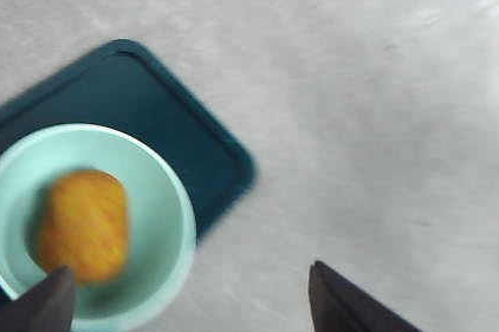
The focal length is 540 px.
Prompt: To look directly at the golden oval fruit, should a person facing the camera head-on turn left or right?
(A) right
(B) left
Response: (A)

Prompt: Hit the golden oval fruit from its left side, as seen in the image: would it move toward the picture's middle?
(A) yes
(B) no
Response: (A)

